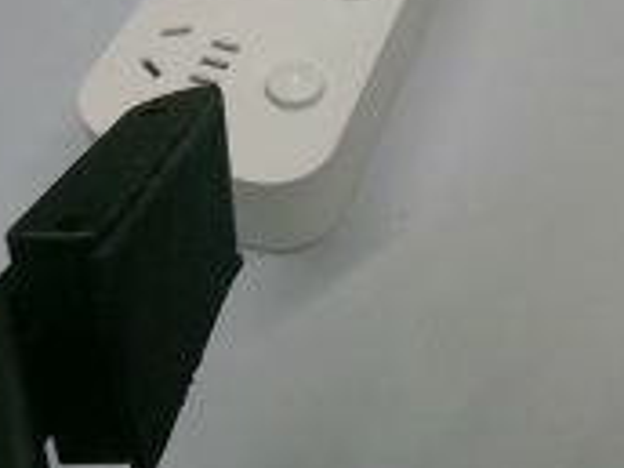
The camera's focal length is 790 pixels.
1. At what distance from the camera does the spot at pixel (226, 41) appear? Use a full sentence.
The distance from the camera to the spot at pixel (226, 41) is 214 mm.
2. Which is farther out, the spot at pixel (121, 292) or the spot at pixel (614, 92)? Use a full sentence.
Of the spot at pixel (121, 292) and the spot at pixel (614, 92), the more remote from the camera is the spot at pixel (614, 92).
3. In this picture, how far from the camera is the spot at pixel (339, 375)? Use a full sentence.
Judging by eye, the spot at pixel (339, 375) is 197 mm from the camera.
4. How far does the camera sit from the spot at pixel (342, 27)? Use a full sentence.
Measured from the camera, the spot at pixel (342, 27) is 214 mm away.
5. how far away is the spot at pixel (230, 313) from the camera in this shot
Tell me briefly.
The depth of the spot at pixel (230, 313) is 208 mm.
